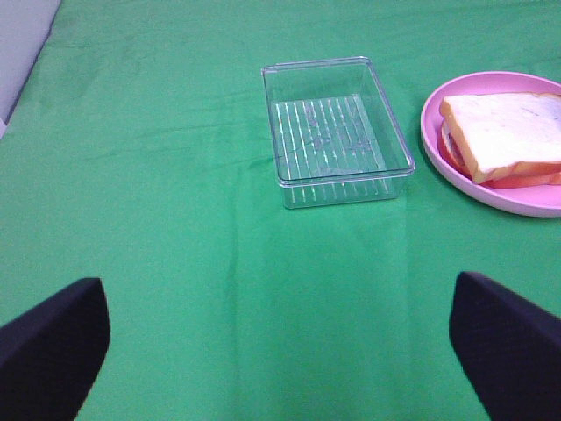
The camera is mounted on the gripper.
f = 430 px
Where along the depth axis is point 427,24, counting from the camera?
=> 660 millimeters
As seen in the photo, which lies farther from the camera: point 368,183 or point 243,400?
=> point 368,183
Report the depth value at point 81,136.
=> 520 millimeters
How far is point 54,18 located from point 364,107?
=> 514 millimeters
